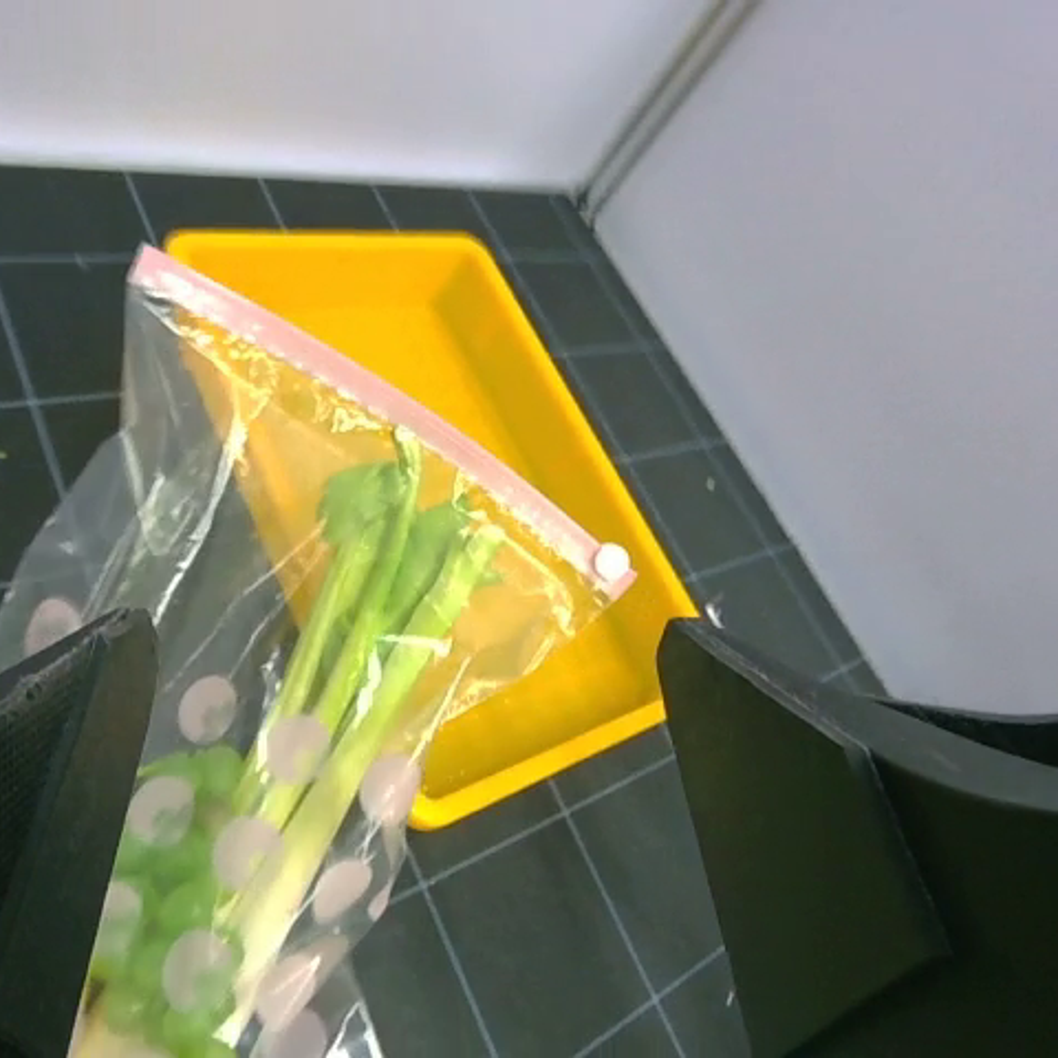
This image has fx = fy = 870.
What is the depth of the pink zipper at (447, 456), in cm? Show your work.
Physical span ~ 25.7 cm
Edge pixels: (138, 252), (633, 579)
Span in the image = sqrt((633 - 138)**2 + (579 - 252)**2) = 593 px
Distance = focal length * physical span / span in the image = 870 * 25.7 / 593 = 37.7 cm
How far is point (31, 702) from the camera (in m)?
0.107
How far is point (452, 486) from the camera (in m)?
0.390
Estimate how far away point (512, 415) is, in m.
0.629
